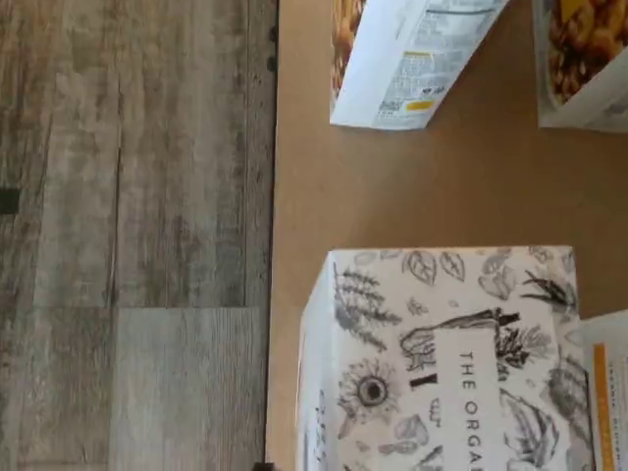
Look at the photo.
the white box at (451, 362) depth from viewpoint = 5.6 inches
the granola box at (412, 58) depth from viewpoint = 10.7 inches
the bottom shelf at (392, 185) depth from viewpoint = 13.6 inches
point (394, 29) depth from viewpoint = 9.8 inches
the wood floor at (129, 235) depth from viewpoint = 15.7 inches
